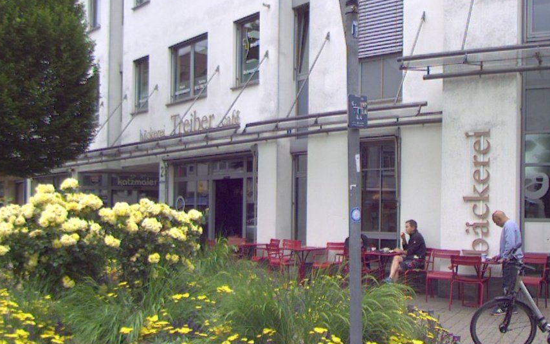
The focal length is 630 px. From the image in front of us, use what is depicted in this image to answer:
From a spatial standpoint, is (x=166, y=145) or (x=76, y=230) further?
(x=166, y=145)

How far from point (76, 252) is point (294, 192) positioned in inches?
347

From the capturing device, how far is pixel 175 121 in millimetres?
17883

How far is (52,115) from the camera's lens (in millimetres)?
15046

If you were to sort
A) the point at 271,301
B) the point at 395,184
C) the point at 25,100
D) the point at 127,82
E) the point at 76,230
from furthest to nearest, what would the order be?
the point at 127,82 > the point at 25,100 > the point at 395,184 > the point at 76,230 > the point at 271,301

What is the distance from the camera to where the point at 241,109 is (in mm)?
15542

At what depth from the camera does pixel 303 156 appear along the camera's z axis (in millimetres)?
13686

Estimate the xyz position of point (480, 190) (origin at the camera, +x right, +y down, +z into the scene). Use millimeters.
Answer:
(3562, 304, 10880)

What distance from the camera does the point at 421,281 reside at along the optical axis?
11.1 metres

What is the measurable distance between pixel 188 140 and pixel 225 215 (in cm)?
465

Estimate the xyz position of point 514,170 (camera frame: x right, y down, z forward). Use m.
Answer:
(4.25, -0.03, 11.11)

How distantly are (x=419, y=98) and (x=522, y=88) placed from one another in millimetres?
2110

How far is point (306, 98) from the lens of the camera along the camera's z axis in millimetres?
13731

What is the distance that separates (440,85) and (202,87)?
742 centimetres

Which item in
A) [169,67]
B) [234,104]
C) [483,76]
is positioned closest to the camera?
[483,76]

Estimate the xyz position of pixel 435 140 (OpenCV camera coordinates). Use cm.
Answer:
(295, -56, 1163)

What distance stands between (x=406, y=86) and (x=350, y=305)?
8176 millimetres

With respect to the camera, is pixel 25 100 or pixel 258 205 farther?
pixel 25 100

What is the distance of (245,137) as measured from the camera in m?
15.3

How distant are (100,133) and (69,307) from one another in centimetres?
1666

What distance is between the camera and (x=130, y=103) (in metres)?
20.4

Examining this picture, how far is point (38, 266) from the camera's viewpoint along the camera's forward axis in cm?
663

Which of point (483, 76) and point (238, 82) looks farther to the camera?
point (238, 82)
